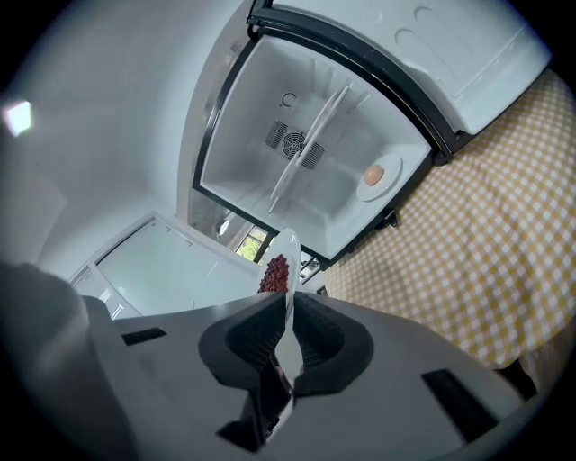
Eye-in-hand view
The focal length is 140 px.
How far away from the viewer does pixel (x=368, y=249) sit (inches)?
Roughly 13.0in
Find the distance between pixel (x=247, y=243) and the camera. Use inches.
Roughly 164.7in
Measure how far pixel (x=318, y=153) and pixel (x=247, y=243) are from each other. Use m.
Roughly 4.099m
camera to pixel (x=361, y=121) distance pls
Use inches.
Roughly 12.1in
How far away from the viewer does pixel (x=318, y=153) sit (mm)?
Roughly 416mm
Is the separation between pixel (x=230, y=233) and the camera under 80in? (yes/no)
No
